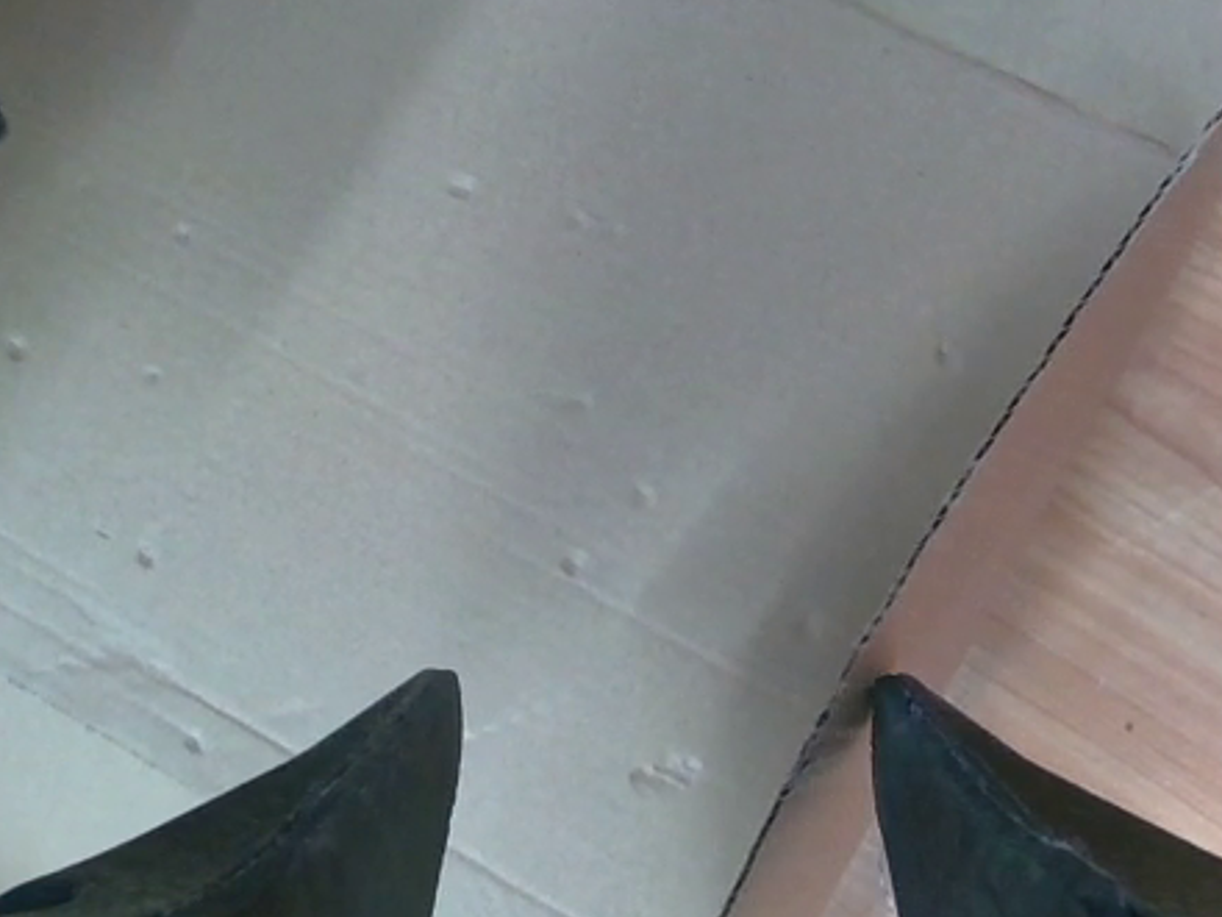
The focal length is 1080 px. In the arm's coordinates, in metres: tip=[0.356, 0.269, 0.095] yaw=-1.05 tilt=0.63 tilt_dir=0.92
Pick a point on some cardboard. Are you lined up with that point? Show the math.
Cardboard: at (1120, 290)
Going straight down, the gripper lands at: (695, 609)
Offset right in the picture ≈ 0.065 m
Offset up in the picture ≈ 0.053 m
Picture right, in the arm's axes = (cos(yaw), sin(yaw)) = (cos(-1.05), sin(-1.05)) = (0.498, -0.867)
Picture up, in the arm's axes = (-sin(yaw), cos(yaw)) = (0.867, 0.498)
Move = offset right × picture right + offset up × picture up = 0.065 × (0.498, -0.867) + 0.053 × (0.867, 0.498) = (0.078, -0.030) m
Target = tip + move = (0.356, 0.269) + (0.078, -0.030) = (0.434, 0.239) m
Length of the move = √(0.078² + (-0.030)²) = 0.084 m
Lined up (within 0.02 m)? 0.084 ≥ 0.02, so no
